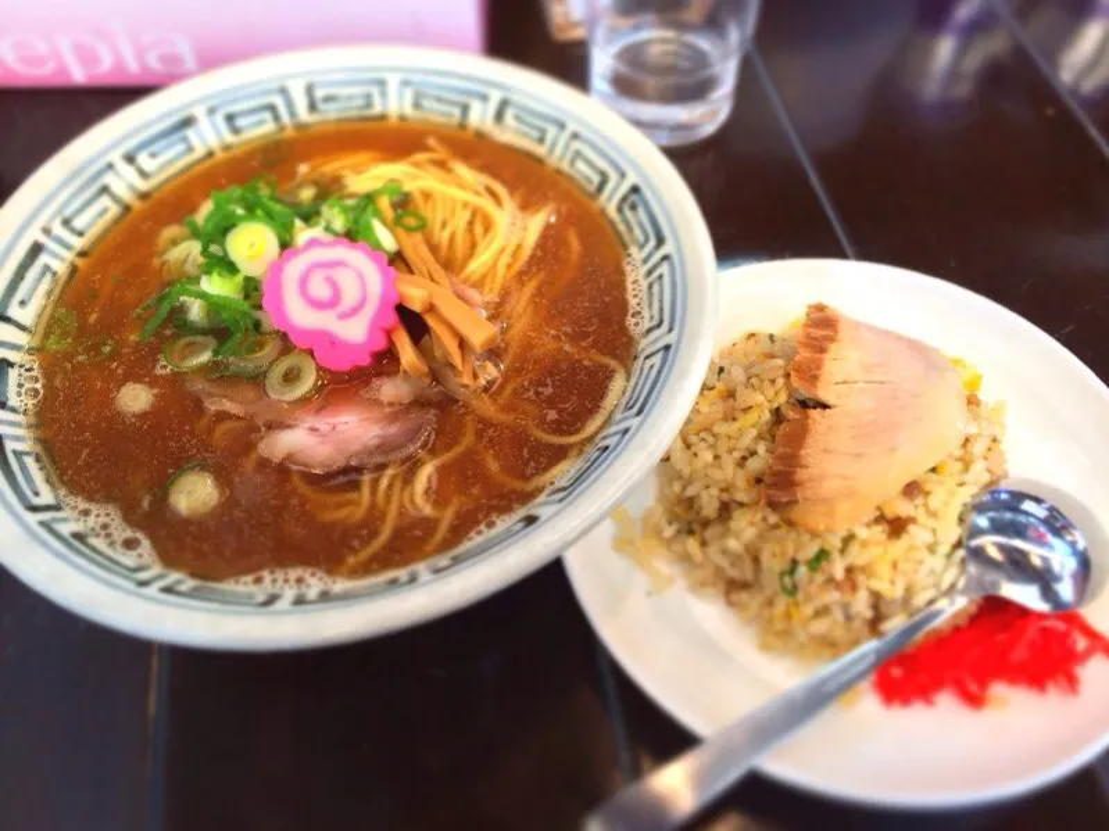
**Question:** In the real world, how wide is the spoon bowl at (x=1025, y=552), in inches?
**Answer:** I'd estimate 1.8 inches.

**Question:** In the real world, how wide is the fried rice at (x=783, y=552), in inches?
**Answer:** I'd estimate 4.3 inches.

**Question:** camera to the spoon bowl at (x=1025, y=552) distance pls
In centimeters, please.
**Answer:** 41.4 centimeters, roughly.

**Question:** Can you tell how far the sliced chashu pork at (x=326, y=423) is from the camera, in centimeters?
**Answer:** The camera is 41.4 centimeters from the sliced chashu pork at (x=326, y=423).

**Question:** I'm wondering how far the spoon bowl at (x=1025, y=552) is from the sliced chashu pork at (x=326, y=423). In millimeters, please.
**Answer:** roughly 223 millimeters

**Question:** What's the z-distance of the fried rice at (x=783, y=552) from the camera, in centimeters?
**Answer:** Roughly 41.5 centimeters.

